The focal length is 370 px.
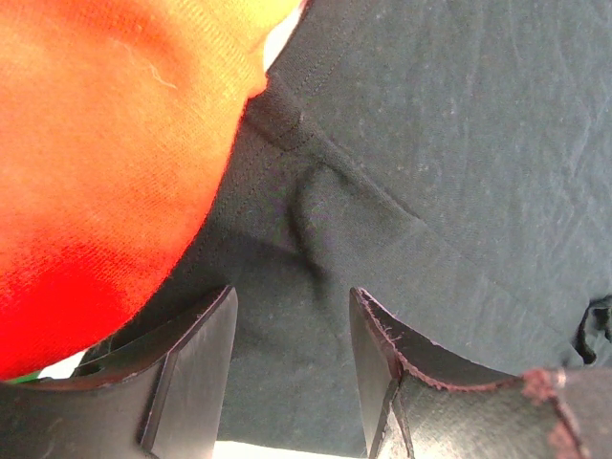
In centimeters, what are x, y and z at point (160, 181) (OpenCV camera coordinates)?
(-2.6, -0.9, 6.4)

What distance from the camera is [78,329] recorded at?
6.6 cm

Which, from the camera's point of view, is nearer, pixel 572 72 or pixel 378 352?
pixel 378 352

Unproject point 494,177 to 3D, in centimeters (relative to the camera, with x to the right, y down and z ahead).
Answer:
(10.9, -3.3, 22.0)

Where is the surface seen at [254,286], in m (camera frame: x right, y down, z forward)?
(-0.024, 0.023, 0.157)

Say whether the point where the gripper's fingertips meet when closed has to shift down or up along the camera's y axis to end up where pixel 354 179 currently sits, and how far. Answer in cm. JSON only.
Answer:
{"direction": "up", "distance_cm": 4.8}

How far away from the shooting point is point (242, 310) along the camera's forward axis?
0.514 feet

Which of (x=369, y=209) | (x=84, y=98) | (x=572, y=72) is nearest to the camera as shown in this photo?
(x=84, y=98)

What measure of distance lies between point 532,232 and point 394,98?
163 mm

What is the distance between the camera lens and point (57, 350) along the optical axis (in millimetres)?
66

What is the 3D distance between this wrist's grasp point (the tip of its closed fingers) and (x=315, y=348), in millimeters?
50

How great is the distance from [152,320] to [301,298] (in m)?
0.063

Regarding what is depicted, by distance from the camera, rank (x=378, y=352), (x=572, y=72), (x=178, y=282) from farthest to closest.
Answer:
(x=572, y=72) → (x=178, y=282) → (x=378, y=352)

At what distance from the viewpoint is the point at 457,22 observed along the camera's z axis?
172 mm

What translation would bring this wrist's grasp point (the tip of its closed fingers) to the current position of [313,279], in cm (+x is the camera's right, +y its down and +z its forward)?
(0.9, -0.3, 2.2)

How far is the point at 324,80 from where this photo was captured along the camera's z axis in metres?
0.146

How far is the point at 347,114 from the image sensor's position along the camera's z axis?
0.513 feet

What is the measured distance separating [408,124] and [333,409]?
157 mm

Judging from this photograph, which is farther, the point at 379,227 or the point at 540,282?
the point at 540,282

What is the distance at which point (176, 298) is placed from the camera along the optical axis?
0.142 m

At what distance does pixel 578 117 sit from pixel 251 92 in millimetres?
264

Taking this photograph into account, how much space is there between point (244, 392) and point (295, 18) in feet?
0.517

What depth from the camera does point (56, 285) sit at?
2.41 inches

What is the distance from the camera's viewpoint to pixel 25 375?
6.5 cm

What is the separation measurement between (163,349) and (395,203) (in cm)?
13.2

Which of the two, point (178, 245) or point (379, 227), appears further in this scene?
point (379, 227)

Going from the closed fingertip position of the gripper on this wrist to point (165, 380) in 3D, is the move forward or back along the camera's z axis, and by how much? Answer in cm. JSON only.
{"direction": "back", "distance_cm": 7.4}
